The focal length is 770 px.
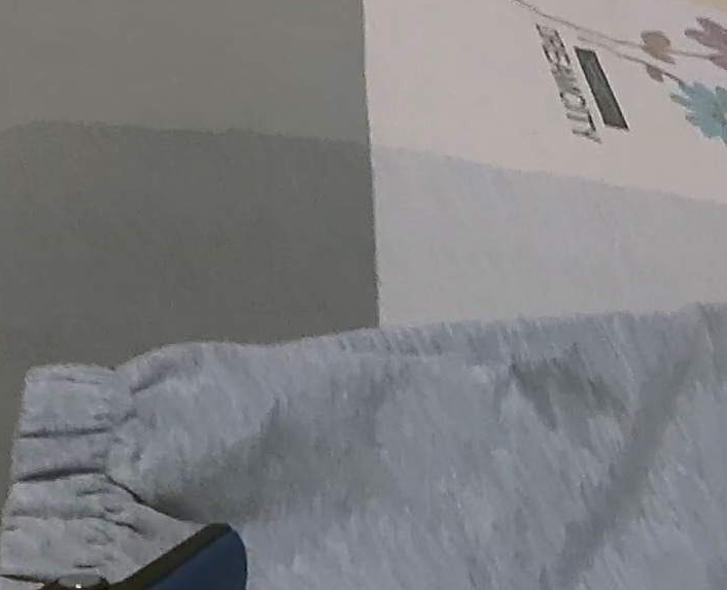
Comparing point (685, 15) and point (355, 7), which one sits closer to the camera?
point (355, 7)

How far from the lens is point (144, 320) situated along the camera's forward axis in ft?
0.77

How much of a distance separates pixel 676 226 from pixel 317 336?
16.9 cm

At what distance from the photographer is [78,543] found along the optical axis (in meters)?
0.16

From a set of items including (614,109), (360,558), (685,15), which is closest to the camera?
(360,558)

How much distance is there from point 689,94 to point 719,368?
20.8 centimetres

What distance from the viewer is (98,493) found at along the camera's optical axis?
171 millimetres

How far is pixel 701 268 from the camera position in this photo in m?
0.29

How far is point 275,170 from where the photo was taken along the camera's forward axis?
0.29 metres

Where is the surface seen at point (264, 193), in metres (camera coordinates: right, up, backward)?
(-0.037, 0.037, -0.277)

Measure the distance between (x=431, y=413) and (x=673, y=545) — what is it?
8.2 centimetres

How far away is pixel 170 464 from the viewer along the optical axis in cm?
18.1

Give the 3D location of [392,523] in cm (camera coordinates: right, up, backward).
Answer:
(0.7, -6.0, -19.5)

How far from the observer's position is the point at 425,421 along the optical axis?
21.5 centimetres

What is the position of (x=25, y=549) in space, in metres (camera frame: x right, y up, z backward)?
(-0.080, -0.056, -0.157)

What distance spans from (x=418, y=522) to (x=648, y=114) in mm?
263

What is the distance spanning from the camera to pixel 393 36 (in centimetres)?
36.6

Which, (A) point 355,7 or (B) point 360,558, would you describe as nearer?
(B) point 360,558

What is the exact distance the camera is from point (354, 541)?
190 mm

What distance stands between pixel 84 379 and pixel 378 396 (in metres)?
0.08

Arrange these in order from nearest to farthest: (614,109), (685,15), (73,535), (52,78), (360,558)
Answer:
(73,535) < (360,558) < (52,78) < (614,109) < (685,15)

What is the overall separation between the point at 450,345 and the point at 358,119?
0.12 meters

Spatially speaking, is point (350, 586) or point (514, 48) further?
point (514, 48)
